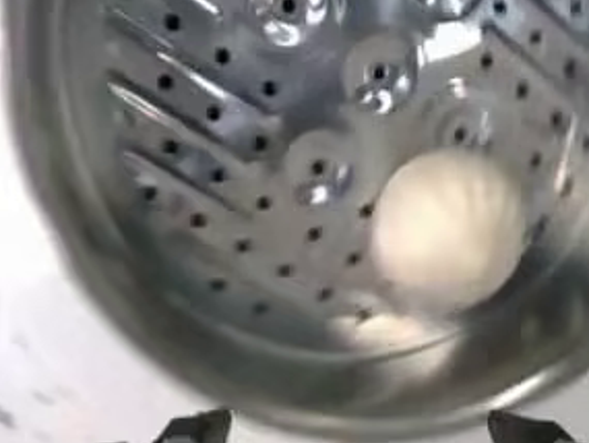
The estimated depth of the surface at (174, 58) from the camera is 11.8 in.
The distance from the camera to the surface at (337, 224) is 13.2 in.
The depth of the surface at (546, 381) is 11.5 in.
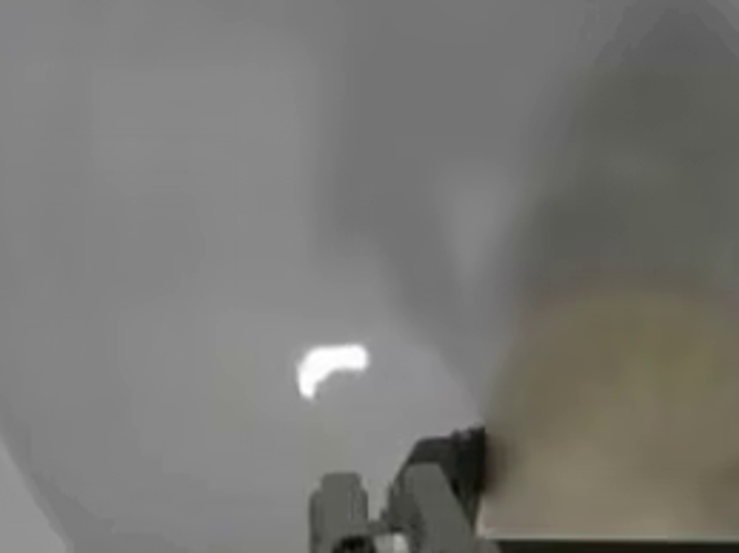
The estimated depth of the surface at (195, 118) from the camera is 10.0 in.
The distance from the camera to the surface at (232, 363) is 10.3 in.
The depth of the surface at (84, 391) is 10.3 in.
